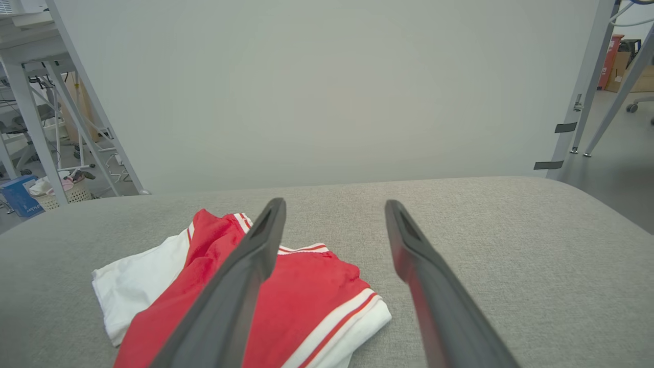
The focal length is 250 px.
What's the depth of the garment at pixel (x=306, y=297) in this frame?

20.3 cm

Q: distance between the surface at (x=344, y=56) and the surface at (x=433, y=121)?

24.9 cm

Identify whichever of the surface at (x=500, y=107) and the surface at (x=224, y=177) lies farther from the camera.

the surface at (x=224, y=177)

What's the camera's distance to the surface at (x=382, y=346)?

19.5 cm

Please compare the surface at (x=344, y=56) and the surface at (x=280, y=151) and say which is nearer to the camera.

the surface at (x=344, y=56)

